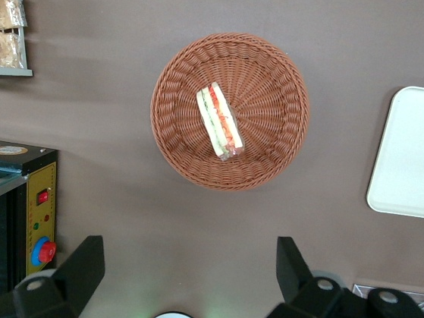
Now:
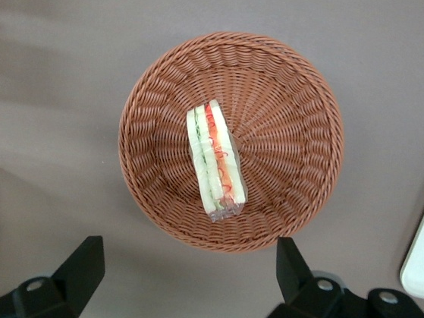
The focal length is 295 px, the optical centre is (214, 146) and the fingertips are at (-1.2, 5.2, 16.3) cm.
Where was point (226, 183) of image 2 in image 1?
[228, 135]
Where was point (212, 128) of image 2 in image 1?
[215, 101]
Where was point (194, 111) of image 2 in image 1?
[201, 92]
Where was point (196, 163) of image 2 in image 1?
[207, 125]
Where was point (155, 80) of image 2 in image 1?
[172, 72]
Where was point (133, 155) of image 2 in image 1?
[161, 127]
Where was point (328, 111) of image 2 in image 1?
[294, 80]
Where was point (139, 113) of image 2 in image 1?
[163, 97]
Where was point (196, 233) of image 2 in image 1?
[212, 179]
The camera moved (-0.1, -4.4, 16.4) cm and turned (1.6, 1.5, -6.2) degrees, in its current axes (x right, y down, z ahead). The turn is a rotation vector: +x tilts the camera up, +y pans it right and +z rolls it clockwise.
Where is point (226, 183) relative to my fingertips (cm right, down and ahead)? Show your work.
Match in image 1: (228, 135)
Lens distortion: small
Without the rotation = (228, 135) rotated by (-1.6, -1.5, 6.2) degrees = (221, 144)
Shift in y = 144 - 183 = -39 px
Pixels from centre = 144 - 146 = -2 px
Depth = (focal length * move down - pixels from centre * move ahead) / shift = (295 * (-4.4) - (-2) * 16.4) / (-39) = (-1298 - (-32.8)) / (-39) = -1265.2 / (-39) = 32.4 cm
Right of the camera = (x - centre x) * depth / focal length = (226 - 214) * 32.4 / 295 = 1.3 cm
Down from the camera = (y - centre y) * depth / focal length = (183 - 146) * 32.4 / 295 = 4.1 cm
Offset = (right, down, depth) - fingertips = (1.3, 4.1, 32.4) - (-1.2, 5.2, 16.3) = (2.5, -1.1, 16.1) cm
If I closed now, would that point be between the fingertips? no
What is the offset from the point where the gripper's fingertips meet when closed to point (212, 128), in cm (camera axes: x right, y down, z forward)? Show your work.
Match in image 1: (215, 101)
Lens distortion: small
Without the rotation = (215, 101) rotated by (-1.6, -1.5, 6.2) degrees = (212, 109)
Shift in y = 109 - 128 = -19 px
Pixels from centre = 109 - 146 = -37 px
Depth = (focal length * move down - pixels from centre * move ahead) / shift = (295 * (-4.4) - (-37) * 16.4) / (-19) = (-1298 - (-606.8)) / (-19) = -691.2 / (-19) = 36.4 cm
Right of the camera = (x - centre x) * depth / focal length = (212 - 214) * 36.4 / 295 = -0.2 cm
Down from the camera = (y - centre y) * depth / focal length = (128 - 146) * 36.4 / 295 = -2.2 cm
Offset = (right, down, depth) - fingertips = (-0.2, -2.2, 36.4) - (-1.2, 5.2, 16.3) = (1.0, -7.4, 20.1) cm
If I closed now, would that point be between the fingertips? no
